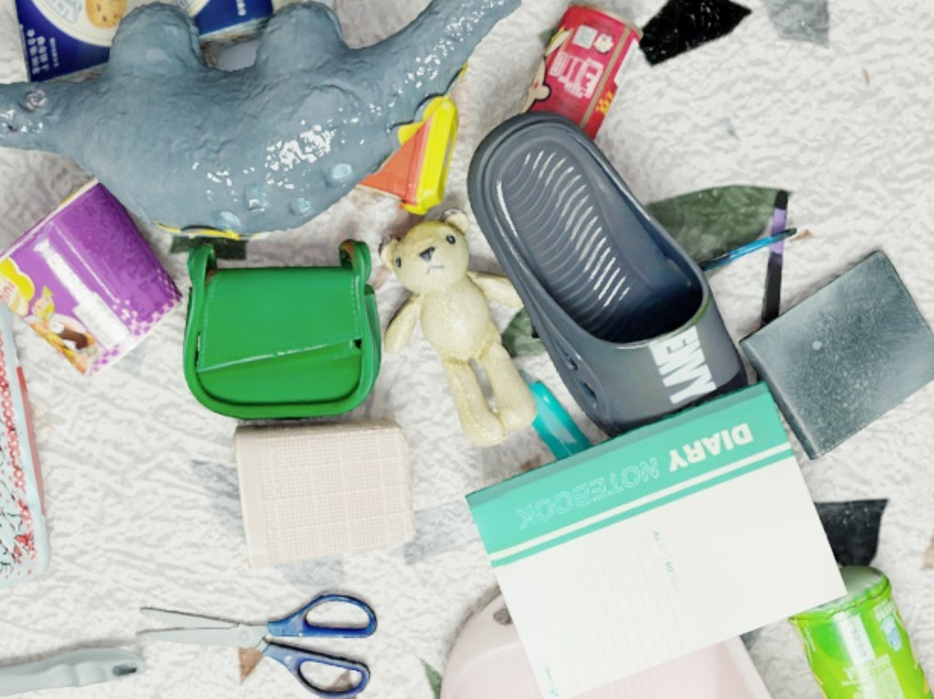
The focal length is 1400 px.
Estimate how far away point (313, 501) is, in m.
0.89
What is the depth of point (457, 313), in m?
0.89
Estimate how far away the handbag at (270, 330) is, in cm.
92.7
